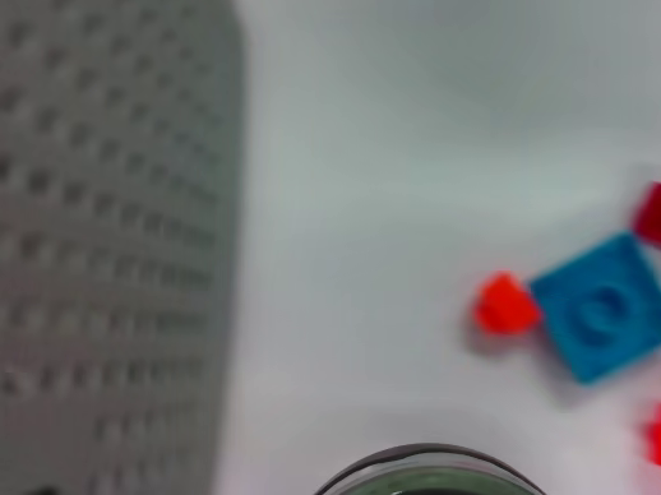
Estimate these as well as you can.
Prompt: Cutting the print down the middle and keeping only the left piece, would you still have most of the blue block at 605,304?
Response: No

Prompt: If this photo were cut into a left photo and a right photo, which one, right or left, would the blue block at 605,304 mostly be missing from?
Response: Left

